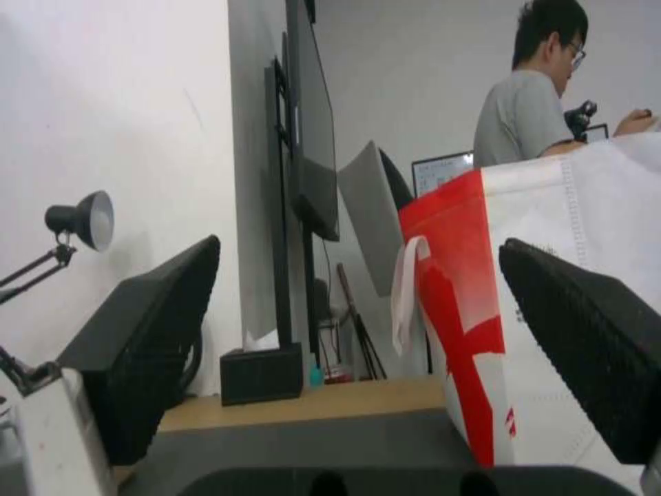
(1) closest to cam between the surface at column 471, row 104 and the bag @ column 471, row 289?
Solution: bag @ column 471, row 289
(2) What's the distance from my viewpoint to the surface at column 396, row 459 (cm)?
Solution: 46.5
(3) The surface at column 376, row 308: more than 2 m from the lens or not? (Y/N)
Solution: Y.
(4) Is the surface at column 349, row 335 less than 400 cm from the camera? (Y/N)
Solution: Y.
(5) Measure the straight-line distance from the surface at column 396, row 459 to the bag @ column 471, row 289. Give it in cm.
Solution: 24.7
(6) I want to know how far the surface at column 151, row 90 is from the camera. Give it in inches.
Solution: 41.4
